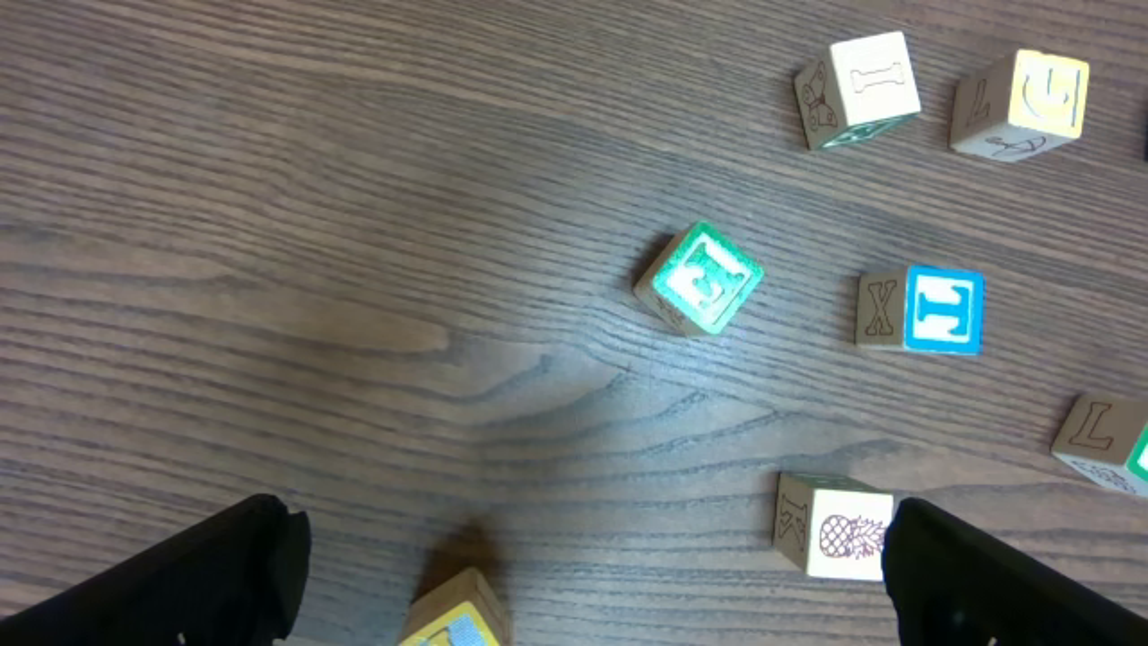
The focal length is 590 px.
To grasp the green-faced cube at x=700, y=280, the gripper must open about 0.032 metres.
